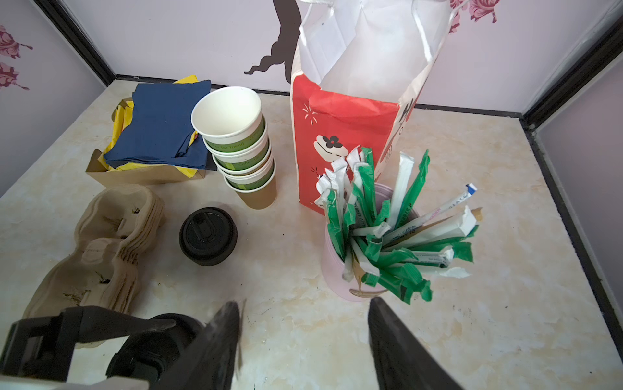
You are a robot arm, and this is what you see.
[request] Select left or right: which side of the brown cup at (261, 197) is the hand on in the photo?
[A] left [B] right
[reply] B
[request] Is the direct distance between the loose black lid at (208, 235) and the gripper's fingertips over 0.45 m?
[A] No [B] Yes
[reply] A
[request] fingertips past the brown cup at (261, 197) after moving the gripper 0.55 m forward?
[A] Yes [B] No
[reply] A
